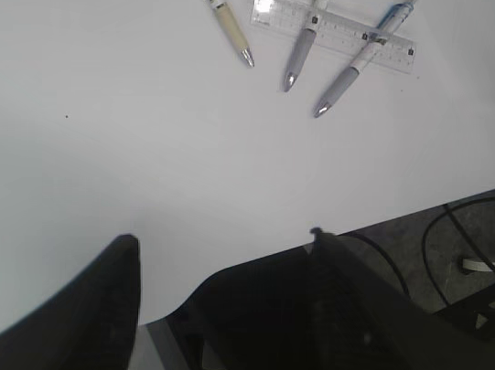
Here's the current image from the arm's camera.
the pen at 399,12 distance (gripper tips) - 36.0 cm
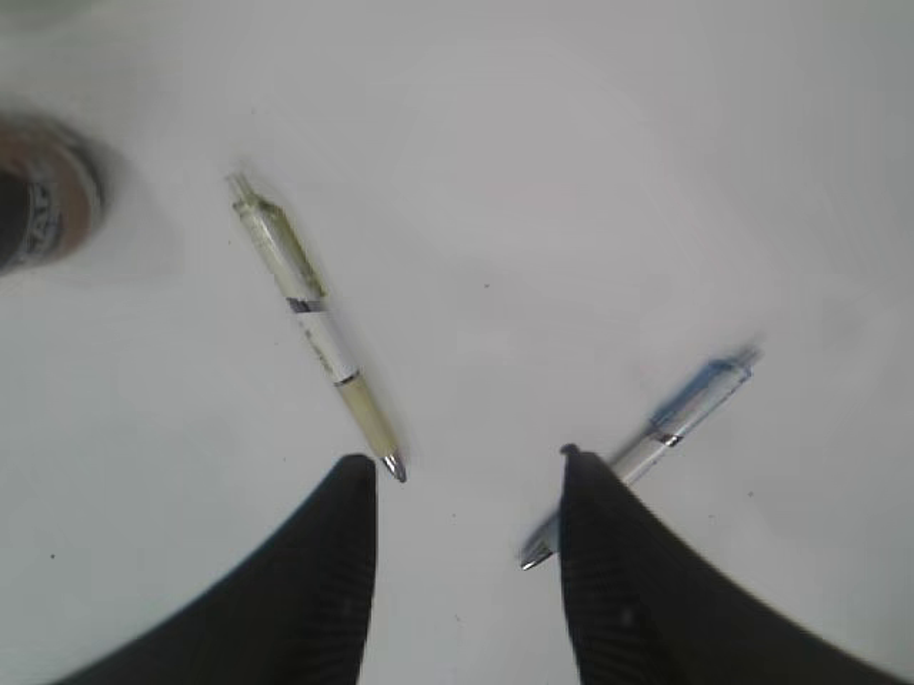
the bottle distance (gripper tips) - 18.6 cm
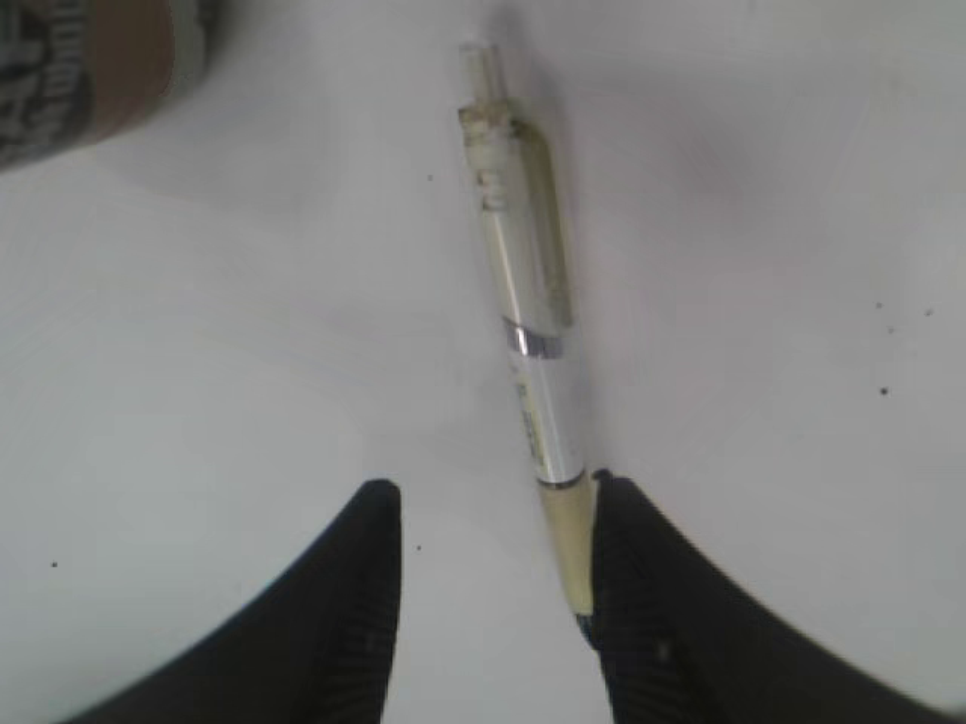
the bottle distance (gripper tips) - 9.1 cm
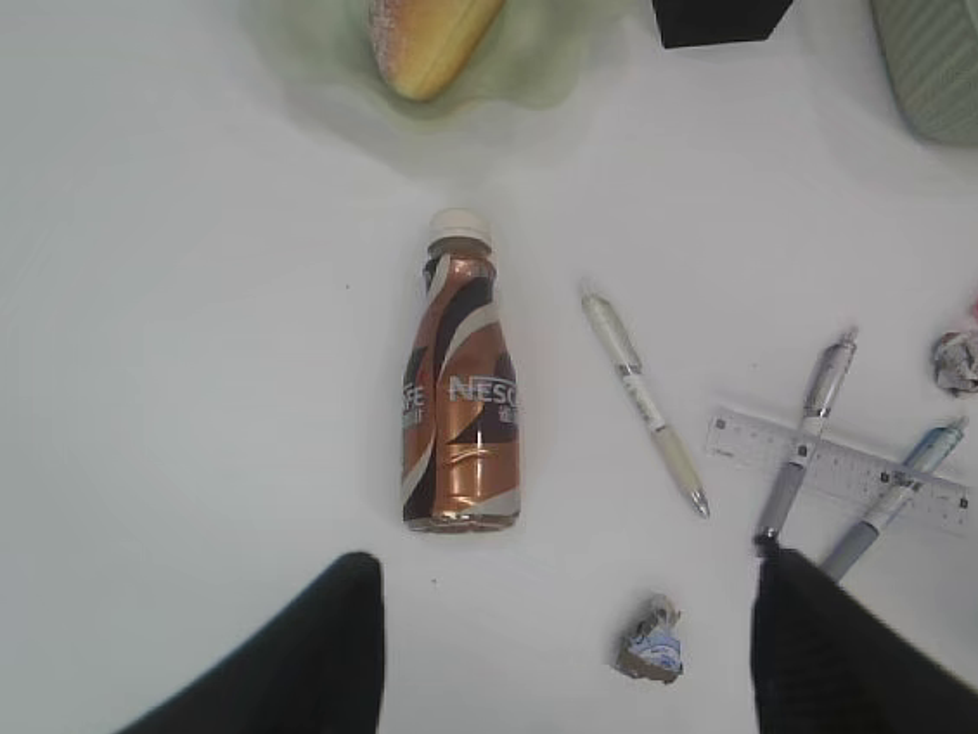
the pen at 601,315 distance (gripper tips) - 36.1 cm
